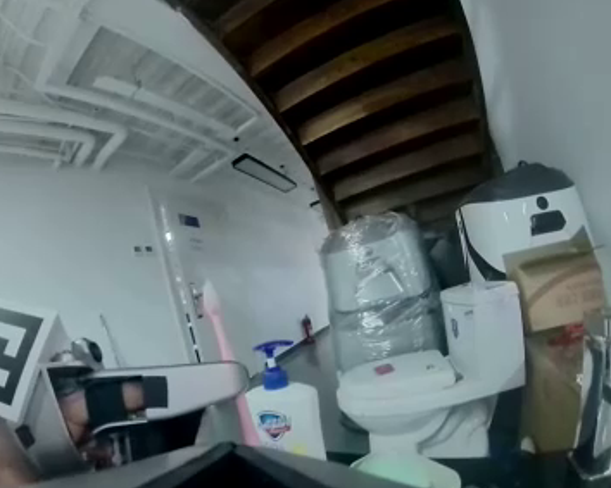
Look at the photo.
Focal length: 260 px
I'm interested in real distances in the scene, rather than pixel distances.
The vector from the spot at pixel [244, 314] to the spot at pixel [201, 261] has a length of 0.76 meters.
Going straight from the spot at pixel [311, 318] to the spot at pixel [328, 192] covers 2.32 meters.
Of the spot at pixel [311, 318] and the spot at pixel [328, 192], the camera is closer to the spot at pixel [328, 192].
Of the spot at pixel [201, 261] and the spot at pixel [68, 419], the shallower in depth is the spot at pixel [68, 419].
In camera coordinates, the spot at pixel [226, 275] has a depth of 2.68 meters.
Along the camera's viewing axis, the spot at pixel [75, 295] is 1.31 meters out.
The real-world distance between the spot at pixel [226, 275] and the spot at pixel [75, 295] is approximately 1.54 meters.
